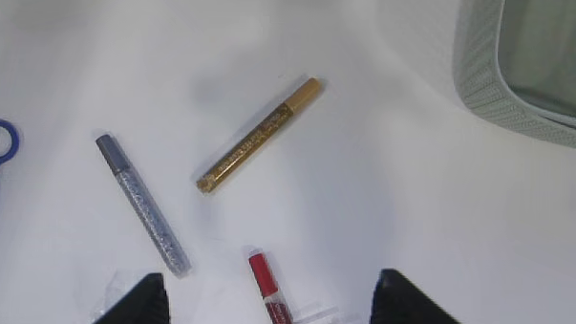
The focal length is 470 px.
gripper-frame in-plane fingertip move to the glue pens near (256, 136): Left: 4 millimeters, down: 46 millimeters.
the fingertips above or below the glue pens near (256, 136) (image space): Below.
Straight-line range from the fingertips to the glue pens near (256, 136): 265 millimeters.
